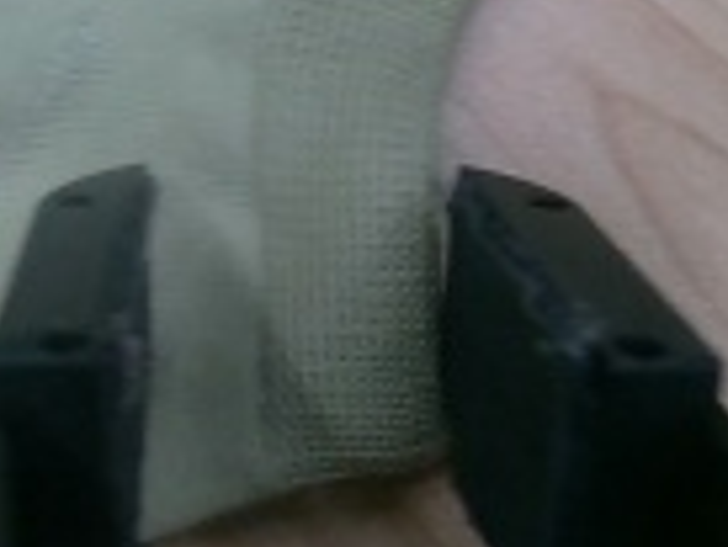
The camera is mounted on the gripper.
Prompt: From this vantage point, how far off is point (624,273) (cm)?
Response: Approximately 8.2 cm

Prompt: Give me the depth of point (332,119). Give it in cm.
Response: Approximately 9.7 cm

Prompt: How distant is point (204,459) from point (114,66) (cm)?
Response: Approximately 4.1 cm

